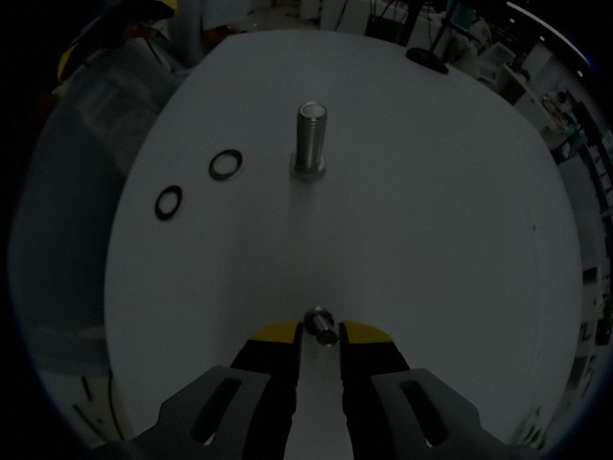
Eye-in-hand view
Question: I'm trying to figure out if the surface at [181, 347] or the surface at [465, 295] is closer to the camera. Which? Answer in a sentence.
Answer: It looks like the surface at [181, 347] is nearer.

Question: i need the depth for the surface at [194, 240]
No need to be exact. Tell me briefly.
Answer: Roughly 6 inches from the viewpoint.

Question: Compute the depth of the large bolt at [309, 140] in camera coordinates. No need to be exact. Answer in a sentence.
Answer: That's 5 inches.

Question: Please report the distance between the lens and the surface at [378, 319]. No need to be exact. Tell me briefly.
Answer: Around 5 inches.

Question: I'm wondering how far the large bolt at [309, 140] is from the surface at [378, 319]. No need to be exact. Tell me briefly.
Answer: Estimated: 5 inches.

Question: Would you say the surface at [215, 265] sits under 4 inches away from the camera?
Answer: no

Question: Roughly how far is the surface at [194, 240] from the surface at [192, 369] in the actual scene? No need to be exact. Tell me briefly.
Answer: ~4 inches

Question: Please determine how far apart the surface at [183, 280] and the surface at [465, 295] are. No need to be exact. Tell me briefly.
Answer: Best guess: 10 inches.

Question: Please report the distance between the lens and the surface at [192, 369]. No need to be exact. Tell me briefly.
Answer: Estimated at 5 inches.

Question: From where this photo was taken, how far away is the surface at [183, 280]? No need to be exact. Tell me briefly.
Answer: 5 inches or so.

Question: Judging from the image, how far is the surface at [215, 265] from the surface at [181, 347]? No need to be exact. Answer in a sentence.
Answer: My estimate is 3 inches.

